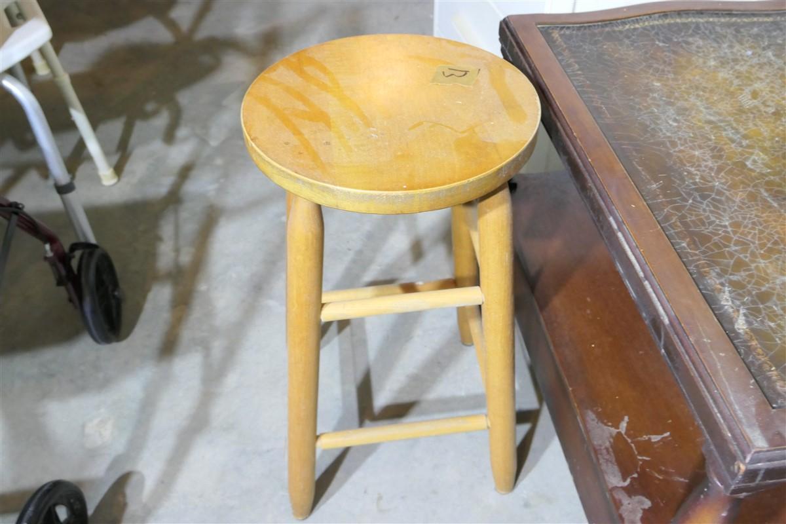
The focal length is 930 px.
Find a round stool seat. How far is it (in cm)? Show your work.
Position in the image: (390, 122)
Edges: (243, 124), (538, 119)
Apparent size = √((538 - 243)² + (124 - 119)²) = 295 px
Real size ≈ 33.3 cm
Distance from the camera = focal length × real size / apparent size = 930 × 33.3 / 295 = 105.0 cm
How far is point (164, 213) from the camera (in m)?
1.947
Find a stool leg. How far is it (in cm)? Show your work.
Position in the image: (499, 330)
Edges: (494, 191), (504, 492)
Apparent size = √((504 - 494)² + (492 - 191)²) = 301 px
Real size ≈ 37.4 cm
Distance from the camera = focal length × real size / apparent size = 930 × 37.4 / 301 = 115.6 cm
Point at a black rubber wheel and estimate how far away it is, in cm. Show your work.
Position in the image: (99, 295)
Edges: (93, 247), (107, 343)
Apparent size = √((107 - 93)² + (343 - 247)²) = 97 px
Real size ≈ 16.3 cm
Distance from the camera = focal length × real size / apparent size = 930 × 16.3 / 97 = 156.3 cm
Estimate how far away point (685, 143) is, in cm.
104.9
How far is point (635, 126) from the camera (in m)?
1.065
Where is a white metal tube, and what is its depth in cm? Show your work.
Position in the image: (78, 115)
Edges: (46, 43), (111, 185)
Apparent size = √((111 - 46)² + (185 - 43)²) = 156 px
Real size ≈ 31.2 cm
Distance from the camera = focal length × real size / apparent size = 930 × 31.2 / 156 = 186.0 cm
